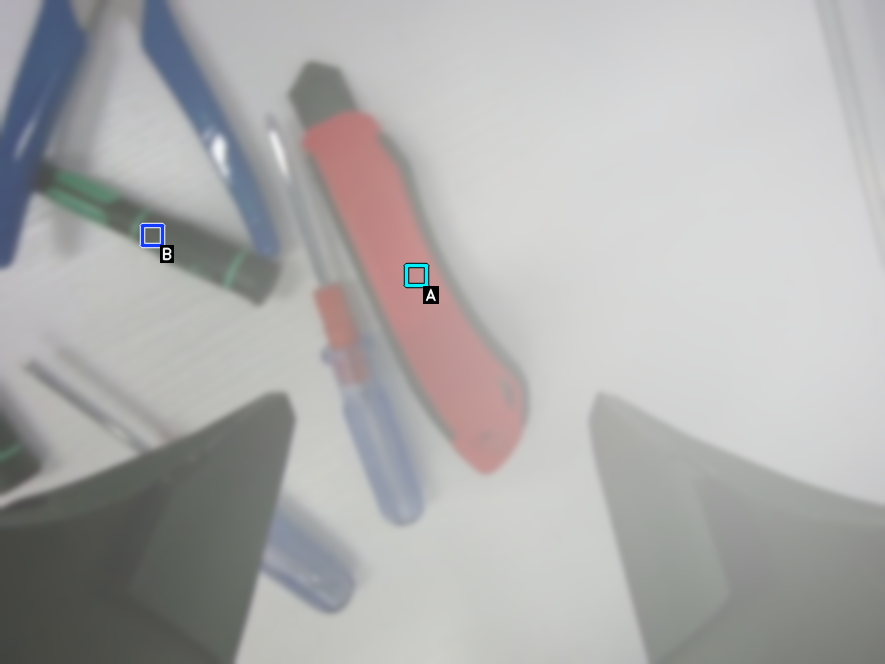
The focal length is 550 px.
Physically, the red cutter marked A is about 6 in in length.
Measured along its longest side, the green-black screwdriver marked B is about 3 in.
